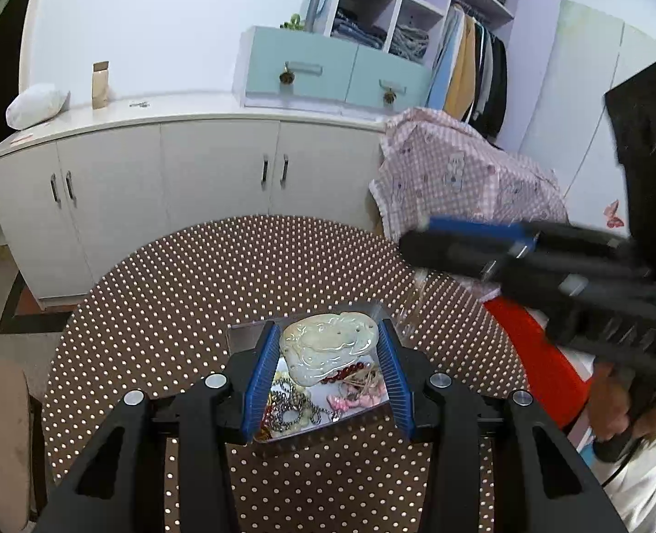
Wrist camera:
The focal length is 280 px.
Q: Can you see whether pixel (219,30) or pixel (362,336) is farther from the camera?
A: Pixel (219,30)
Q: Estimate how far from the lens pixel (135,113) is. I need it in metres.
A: Approx. 0.647 m
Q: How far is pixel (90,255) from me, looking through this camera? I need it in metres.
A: Approx. 0.777 m
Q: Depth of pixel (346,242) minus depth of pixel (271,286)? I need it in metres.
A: Approx. 0.101 m
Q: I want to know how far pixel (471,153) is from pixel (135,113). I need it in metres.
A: Approx. 1.061 m
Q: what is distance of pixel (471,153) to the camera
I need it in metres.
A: Approx. 0.729 m
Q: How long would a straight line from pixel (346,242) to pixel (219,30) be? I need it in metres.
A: Approx. 1.126 m
